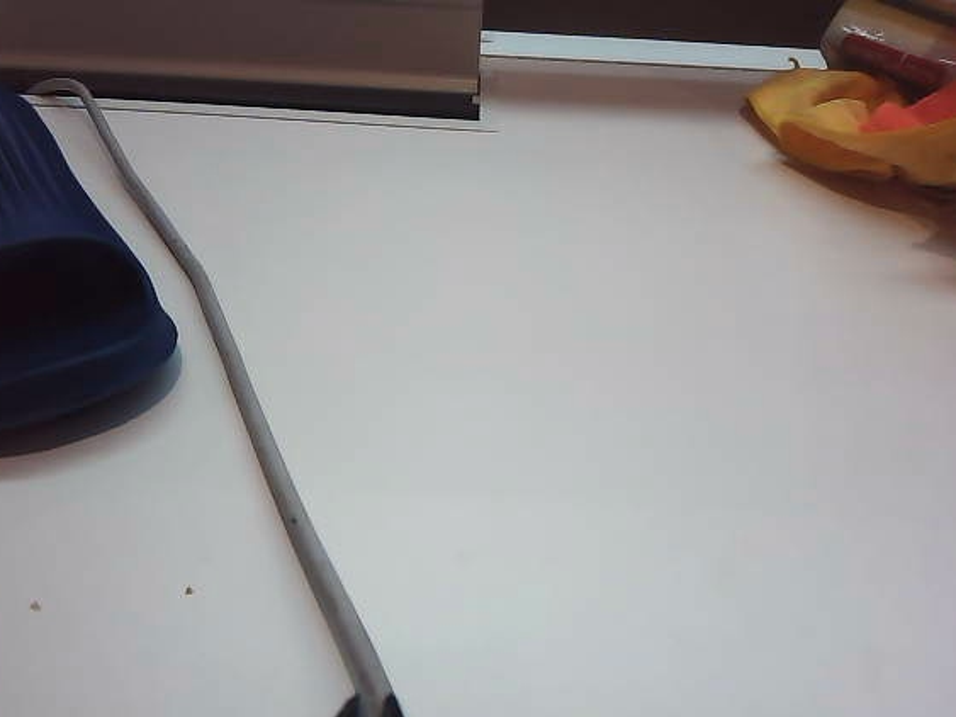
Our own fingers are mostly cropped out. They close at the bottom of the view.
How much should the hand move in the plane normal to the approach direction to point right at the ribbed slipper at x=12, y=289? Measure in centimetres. left 15.9 cm, down 3.4 cm
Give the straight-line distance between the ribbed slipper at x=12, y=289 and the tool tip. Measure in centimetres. roughly 26.2 cm
